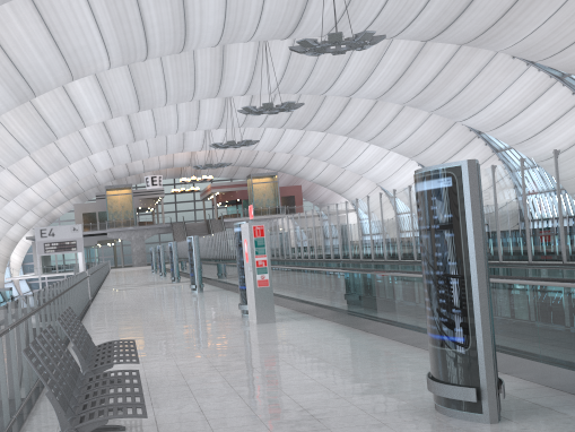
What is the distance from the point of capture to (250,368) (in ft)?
37.8

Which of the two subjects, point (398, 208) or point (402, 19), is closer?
point (398, 208)

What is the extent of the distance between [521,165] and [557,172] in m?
0.98

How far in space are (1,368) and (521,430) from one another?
4175mm

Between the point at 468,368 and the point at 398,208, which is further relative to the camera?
the point at 398,208

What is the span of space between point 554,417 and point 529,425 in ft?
1.06

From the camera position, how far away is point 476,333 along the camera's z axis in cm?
731

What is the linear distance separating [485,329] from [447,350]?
41cm

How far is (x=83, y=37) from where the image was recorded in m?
45.2

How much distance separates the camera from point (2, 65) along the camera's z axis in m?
44.3

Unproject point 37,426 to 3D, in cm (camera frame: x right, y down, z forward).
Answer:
(-215, 182, 845)

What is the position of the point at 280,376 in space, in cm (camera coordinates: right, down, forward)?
(-7, 170, 1064)

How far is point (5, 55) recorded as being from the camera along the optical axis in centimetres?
4387

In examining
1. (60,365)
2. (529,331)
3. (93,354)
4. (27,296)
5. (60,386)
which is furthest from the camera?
(27,296)

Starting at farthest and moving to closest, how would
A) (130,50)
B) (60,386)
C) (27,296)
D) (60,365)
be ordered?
(130,50)
(27,296)
(60,365)
(60,386)

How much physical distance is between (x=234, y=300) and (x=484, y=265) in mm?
19464

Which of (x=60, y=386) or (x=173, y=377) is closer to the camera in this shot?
(x=60, y=386)

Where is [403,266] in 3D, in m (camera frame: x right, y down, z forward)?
(1.98, 0.87, 17.55)

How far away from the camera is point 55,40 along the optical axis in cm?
4456

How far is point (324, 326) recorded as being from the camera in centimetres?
1634

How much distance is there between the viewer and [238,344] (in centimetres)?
1443

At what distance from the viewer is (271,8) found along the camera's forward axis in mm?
47451

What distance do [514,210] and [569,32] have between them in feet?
130
